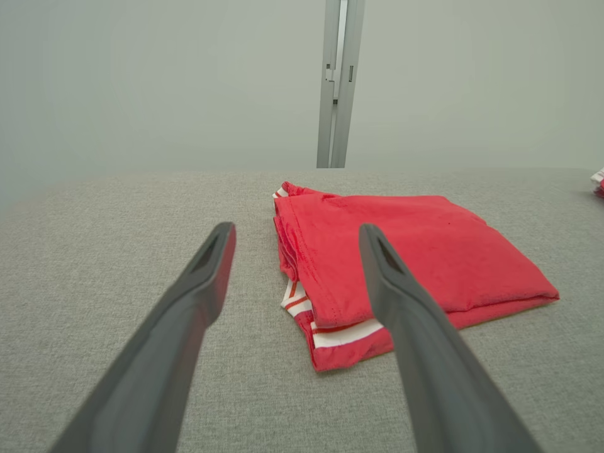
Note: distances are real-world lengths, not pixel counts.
The segment joining the point at (x=210, y=350) and the point at (x=447, y=228) has a length of 22.7 cm.
How much farther the point at (x=289, y=114) is than the point at (x=447, y=228) from the camera: 46.4 cm.
Between the point at (x=38, y=27) and the point at (x=511, y=231), the object deeper in the scene is the point at (x=38, y=27).
